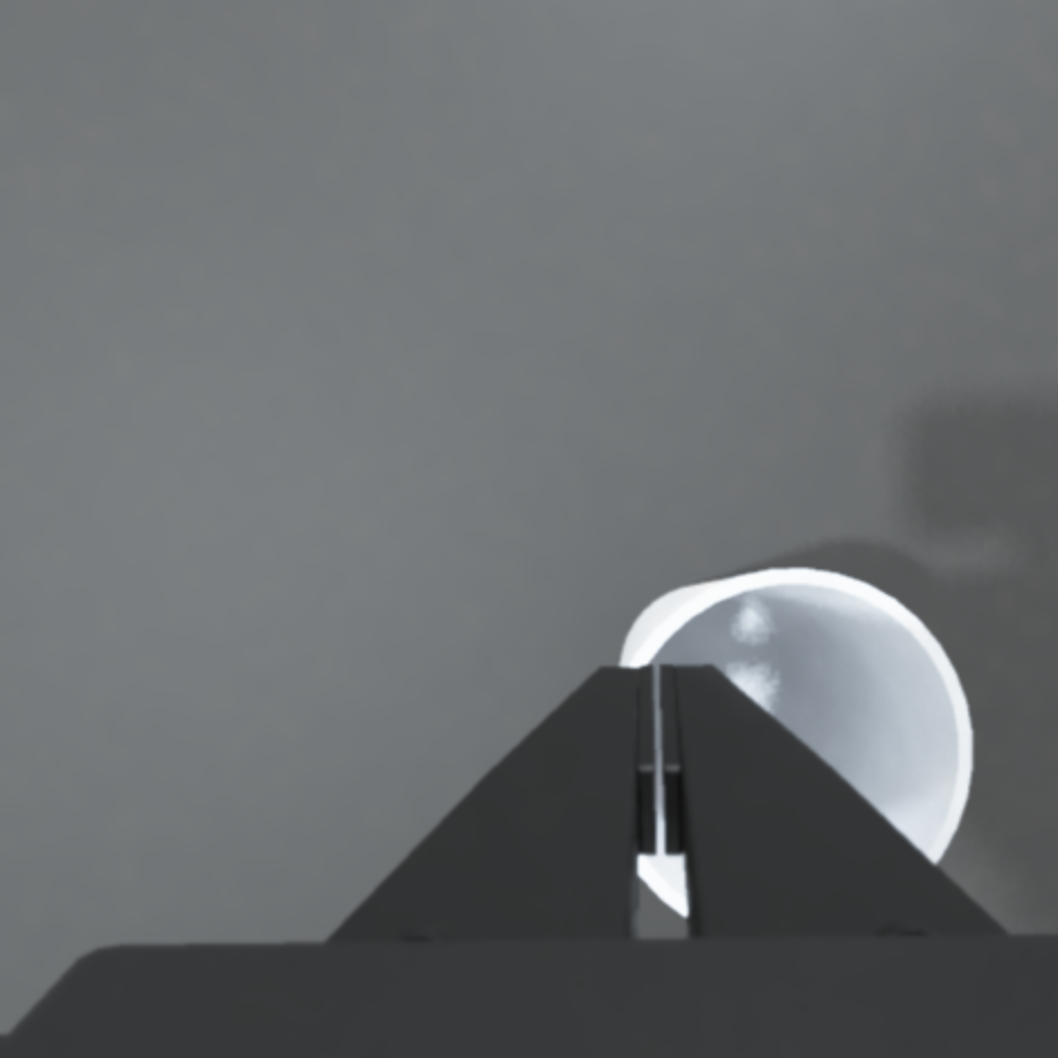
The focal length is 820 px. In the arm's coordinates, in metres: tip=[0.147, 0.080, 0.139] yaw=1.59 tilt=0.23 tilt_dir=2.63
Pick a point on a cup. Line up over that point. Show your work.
Cup: pixel (825, 692)
Spot straight below the gripper: (603, 603)
Error right in the picture ≈ 0.068 m
Error up in the picture ≈ -0.026 m
Picture right, in the arm's axes = (cos(yaw), sin(yaw)) = (cos(1.59), sin(1.59)) = (-0.019, 1.000)
Picture up, in the arm's axes = (-sin(yaw), cos(yaw)) = (-1.000, -0.019)
Move = error right × picture right + error up × picture up = 0.068 × (-0.019, 1.000) + (-0.026) × (-1.000, -0.019) = (0.025, 0.068) m
New position = tip + move = (0.147, 0.080) + (0.025, 0.068) = (0.172, 0.148) m
Distance to move = √(0.025² + 0.068²) = 0.072 m
Lined up before moving (within 0.02 m)? 0.072 ≥ 0.02, so no
